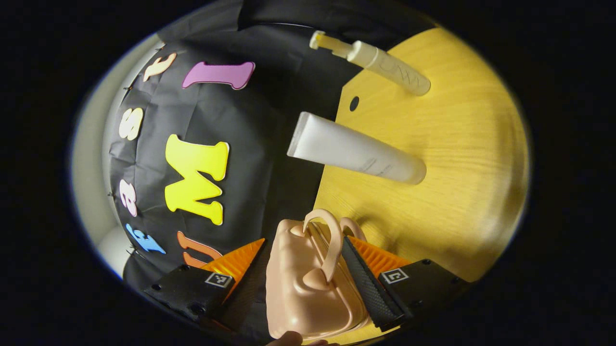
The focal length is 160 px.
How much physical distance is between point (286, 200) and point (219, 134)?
1.214 ft

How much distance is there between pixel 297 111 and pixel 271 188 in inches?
12.86

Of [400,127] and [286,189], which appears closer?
[400,127]

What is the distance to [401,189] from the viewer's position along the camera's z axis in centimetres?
21.0

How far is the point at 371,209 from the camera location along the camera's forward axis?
0.27m

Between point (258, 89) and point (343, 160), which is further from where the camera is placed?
point (258, 89)

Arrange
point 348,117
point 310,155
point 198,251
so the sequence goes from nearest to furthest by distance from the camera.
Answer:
1. point 310,155
2. point 348,117
3. point 198,251

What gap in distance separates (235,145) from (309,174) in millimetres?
288

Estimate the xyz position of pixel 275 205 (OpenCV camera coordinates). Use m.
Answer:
(-0.115, 0.122, 0.542)

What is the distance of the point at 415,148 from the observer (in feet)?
0.62

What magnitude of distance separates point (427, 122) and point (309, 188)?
0.45 meters

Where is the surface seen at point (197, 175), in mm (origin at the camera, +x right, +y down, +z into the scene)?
(-417, -6, 479)

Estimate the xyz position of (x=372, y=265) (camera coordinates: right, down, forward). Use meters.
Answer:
(0.045, 0.069, 0.081)

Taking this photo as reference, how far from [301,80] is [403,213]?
0.60m

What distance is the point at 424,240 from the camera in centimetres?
13.9

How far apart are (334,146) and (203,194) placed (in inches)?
22.23

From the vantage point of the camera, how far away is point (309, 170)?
54.8cm

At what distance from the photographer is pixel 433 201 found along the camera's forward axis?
0.15 m

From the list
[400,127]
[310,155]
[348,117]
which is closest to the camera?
[310,155]

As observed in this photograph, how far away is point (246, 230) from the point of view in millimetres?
538

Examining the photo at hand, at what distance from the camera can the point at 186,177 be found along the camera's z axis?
0.47 m

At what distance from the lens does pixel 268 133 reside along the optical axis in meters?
0.50

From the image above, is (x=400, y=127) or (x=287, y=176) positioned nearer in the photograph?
(x=400, y=127)
